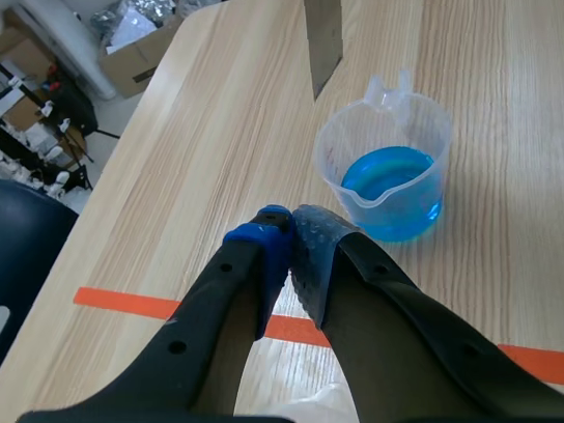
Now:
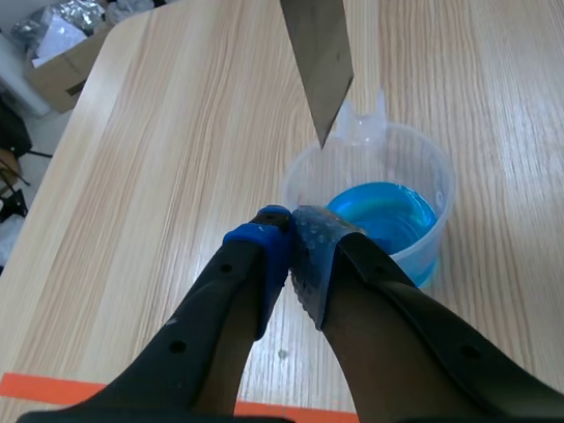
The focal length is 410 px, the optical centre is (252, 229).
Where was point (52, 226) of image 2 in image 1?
[124, 178]
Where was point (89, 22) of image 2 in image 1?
[160, 14]
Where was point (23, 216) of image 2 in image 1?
[86, 188]
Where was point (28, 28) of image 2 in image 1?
[105, 18]
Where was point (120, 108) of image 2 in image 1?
[188, 85]
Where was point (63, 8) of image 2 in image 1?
[138, 1]
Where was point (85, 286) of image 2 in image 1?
[149, 225]
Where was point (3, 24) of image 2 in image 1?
[83, 13]
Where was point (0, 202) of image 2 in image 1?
[67, 174]
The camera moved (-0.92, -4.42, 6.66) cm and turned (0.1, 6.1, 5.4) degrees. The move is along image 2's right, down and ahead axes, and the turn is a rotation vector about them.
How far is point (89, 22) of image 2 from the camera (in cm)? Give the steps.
Match in image 1: (160, 14)
Lens distortion: small
Without the rotation = (160, 14) rotated by (-0.1, -6.1, -5.4) degrees = (92, 20)
Disparity in x = 92 − 89 = 3 px, too small to triangulate
Depth ≈ 194.2 cm
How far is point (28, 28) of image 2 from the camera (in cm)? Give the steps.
Match in image 1: (105, 18)
Lens distortion: small
Without the rotation = (105, 18) rotated by (-0.1, -6.1, -5.4) degrees = (33, 26)
Disparity in x = 33 − 28 = 5 px, too small to triangulate
Depth ≈ 201.3 cm
